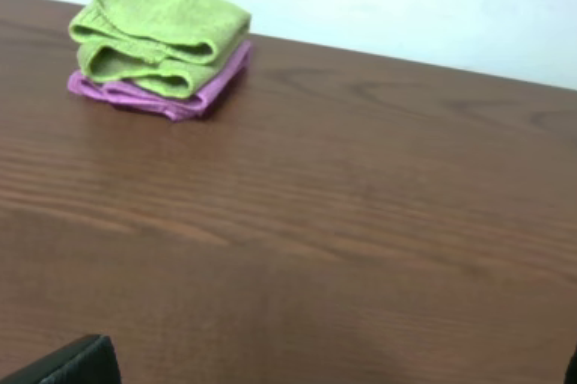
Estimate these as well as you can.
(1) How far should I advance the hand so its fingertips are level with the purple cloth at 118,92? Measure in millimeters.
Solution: approx. 329 mm
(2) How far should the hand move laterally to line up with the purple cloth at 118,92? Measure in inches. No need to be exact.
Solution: 7 in to the left
